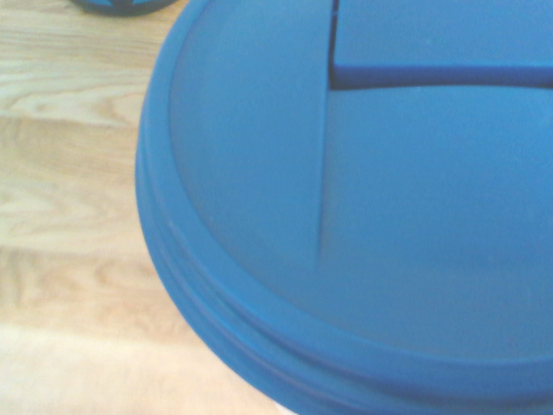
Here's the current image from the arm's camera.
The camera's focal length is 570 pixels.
distance from the spot at (92, 64) to the spot at (34, 305) (inches):
7.1
Distance (the spot at (116, 132), the spot at (21, 370)) (inches):
6.4
sensor-to-spot at (63, 359) distance (inches):
13.0
farther target (the spot at (92, 64), the spot at (34, 305)):
spot at (92, 64)
